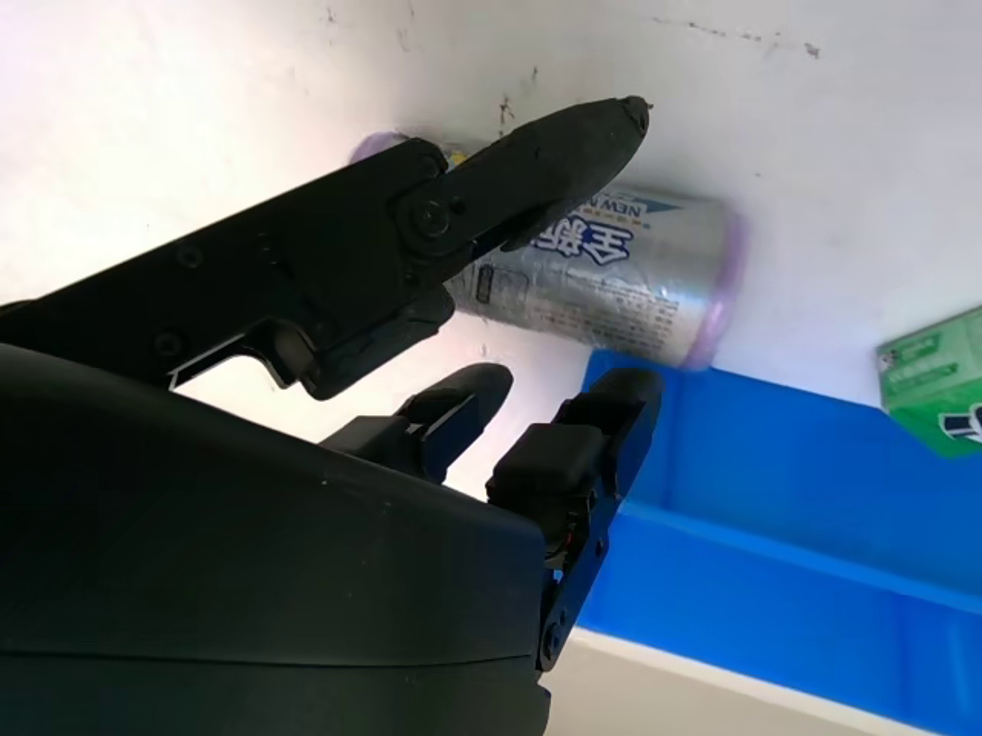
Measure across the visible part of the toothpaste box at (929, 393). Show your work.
Real size ≈ 3.7 cm
Edge pixels: (929, 327), (929, 445)
Size in the image = 445 − 327 = 118 px
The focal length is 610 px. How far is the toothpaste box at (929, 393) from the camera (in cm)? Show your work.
Depth = focal length × real size / size in the image = 610 × 3.7 / 118 = 19.1 cm
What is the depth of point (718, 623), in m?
0.319
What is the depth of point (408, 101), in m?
0.188
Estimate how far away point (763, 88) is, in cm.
15.6
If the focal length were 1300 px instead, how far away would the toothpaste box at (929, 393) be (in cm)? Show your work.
Depth = focal length × real size / size in the image = 1300 × 3.7 / 118 = 40.8 cm
